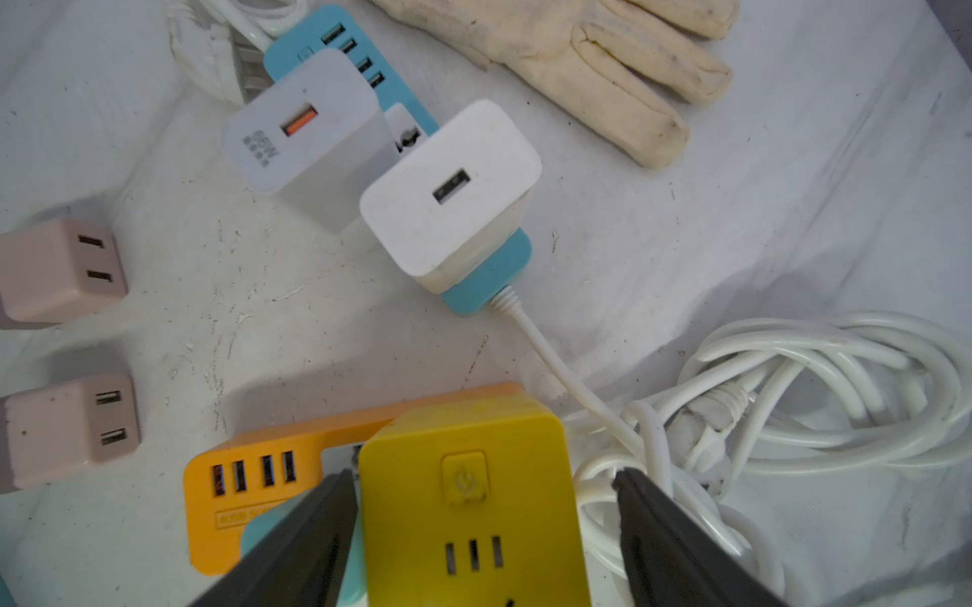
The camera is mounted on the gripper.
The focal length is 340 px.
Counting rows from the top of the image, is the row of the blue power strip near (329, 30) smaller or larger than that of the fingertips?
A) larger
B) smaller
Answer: B)
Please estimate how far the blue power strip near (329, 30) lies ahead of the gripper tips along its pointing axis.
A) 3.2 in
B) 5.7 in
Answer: B)
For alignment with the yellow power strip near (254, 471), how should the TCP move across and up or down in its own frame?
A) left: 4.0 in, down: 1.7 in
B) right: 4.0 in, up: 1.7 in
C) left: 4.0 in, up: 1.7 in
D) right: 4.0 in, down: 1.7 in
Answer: A)
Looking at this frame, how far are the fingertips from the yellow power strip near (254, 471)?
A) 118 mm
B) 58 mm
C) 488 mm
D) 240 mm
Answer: A)
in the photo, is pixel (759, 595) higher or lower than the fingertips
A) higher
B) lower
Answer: B)
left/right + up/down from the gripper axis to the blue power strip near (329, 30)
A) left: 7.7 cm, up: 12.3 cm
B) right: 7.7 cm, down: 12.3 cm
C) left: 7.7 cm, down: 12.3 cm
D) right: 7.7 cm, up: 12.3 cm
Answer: A)
